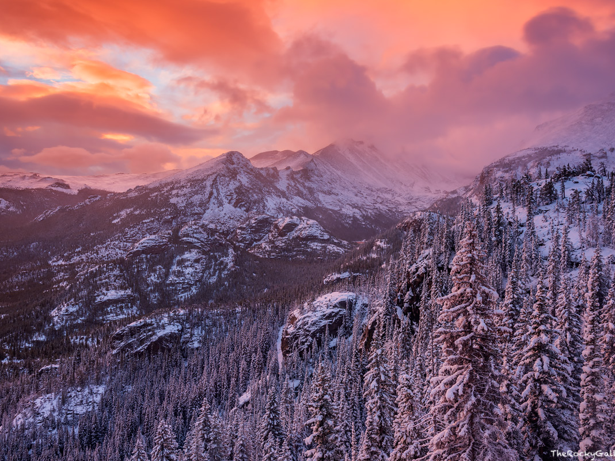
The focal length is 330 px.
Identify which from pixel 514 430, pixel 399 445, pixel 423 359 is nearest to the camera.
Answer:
pixel 514 430

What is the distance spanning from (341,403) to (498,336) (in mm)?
42107

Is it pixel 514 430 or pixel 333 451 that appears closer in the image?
pixel 514 430

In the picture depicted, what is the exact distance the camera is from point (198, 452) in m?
47.7

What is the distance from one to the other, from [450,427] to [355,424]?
5209cm

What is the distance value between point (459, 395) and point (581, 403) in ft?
87.1

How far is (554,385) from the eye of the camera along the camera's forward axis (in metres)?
31.5

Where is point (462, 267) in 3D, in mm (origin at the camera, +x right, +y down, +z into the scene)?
(8141, 1963, 17306)

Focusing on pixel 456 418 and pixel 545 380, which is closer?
pixel 456 418

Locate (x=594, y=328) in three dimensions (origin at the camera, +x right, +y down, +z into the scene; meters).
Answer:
(31.31, 10.67, 35.98)

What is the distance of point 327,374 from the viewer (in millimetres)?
36959

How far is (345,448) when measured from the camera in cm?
3642

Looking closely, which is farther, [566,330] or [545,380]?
[566,330]

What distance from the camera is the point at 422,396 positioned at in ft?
127

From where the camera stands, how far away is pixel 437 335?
1843 cm

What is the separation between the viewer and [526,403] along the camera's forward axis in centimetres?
3238

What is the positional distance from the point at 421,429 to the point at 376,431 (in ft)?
15.8

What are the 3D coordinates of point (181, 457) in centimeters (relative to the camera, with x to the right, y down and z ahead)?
(-2439, 4410, 6437)

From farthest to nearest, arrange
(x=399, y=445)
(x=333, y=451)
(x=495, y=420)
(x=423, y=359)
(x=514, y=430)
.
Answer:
(x=423, y=359), (x=333, y=451), (x=399, y=445), (x=514, y=430), (x=495, y=420)

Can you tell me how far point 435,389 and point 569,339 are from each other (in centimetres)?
3328

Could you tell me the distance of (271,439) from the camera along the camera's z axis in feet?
143

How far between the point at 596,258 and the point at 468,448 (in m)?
88.3

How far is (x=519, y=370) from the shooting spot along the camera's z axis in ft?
112
